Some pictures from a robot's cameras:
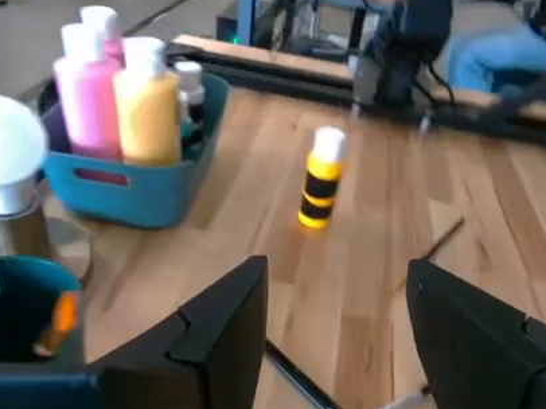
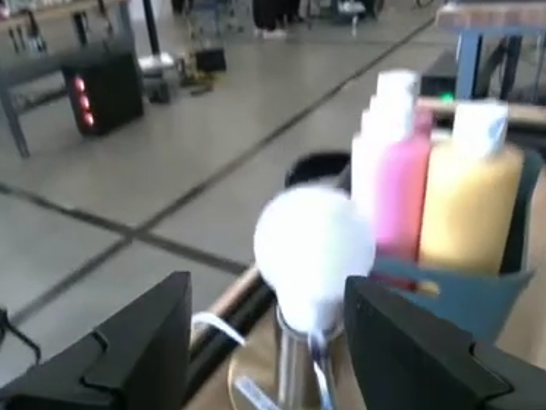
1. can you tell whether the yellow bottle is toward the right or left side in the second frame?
right
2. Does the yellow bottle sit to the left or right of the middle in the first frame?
left
